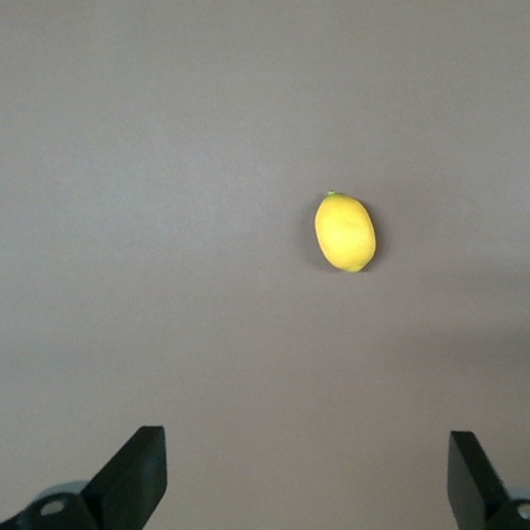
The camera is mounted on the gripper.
<question>How far must the end effector move forward until its tips are level with the lemon at (343, 224)? No need to be exact. Spell it out.</question>
<answer>Thirty-five centimetres.</answer>
<question>I'm the arm. In my wrist camera, how far is the lemon at (343, 224) above or below where I'm pointing? No need to be exact. Spell it out.</question>
<answer>Up: eight centimetres.</answer>
<question>quick check: the lemon at (343, 224) left or right of the tool tip</question>
<answer>Right.</answer>
